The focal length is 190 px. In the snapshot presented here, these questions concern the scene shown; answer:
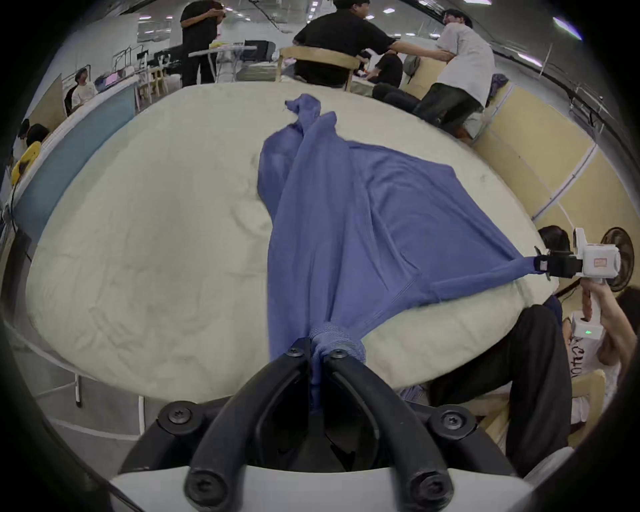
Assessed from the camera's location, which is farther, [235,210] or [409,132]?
[409,132]

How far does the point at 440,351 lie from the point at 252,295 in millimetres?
220

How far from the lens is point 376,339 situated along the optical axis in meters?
0.17

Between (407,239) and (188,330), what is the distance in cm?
27.6

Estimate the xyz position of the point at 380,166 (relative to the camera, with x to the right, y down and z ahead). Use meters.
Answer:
(0.115, -0.172, 0.324)

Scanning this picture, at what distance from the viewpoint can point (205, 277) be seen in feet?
0.53

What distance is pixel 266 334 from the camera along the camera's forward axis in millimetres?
153

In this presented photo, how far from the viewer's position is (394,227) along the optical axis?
24.6cm

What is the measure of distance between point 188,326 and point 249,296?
0.219ft

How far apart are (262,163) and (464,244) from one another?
0.36 meters

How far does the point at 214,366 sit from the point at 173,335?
49mm

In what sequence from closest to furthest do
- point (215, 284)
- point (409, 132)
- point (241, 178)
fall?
point (215, 284) < point (241, 178) < point (409, 132)

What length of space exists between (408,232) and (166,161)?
1.335 feet

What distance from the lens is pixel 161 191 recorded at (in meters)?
0.20

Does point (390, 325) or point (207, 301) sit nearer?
point (207, 301)

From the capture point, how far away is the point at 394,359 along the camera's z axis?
167 millimetres

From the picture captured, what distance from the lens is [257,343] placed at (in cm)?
14.8

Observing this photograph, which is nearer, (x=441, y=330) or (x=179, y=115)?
(x=441, y=330)

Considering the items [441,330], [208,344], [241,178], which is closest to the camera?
[208,344]

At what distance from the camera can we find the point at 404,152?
0.41m

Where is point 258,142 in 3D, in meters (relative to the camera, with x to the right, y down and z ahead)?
(-0.111, -0.205, 0.289)

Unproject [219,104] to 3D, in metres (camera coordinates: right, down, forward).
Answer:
(-0.291, -0.442, 0.380)

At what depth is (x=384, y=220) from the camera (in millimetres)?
246
